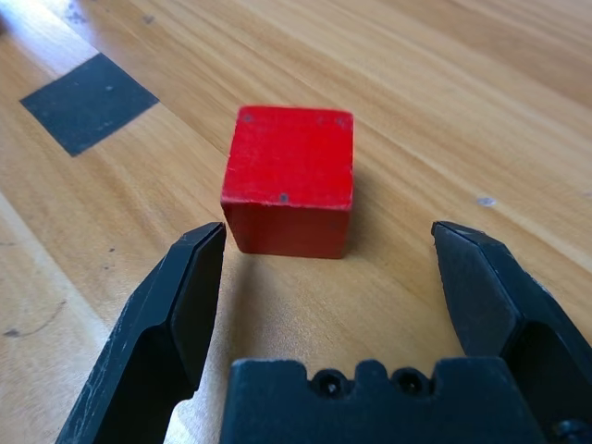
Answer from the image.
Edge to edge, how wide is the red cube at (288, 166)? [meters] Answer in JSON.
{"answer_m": 0.039}

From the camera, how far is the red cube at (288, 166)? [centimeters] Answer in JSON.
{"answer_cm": 11.2}

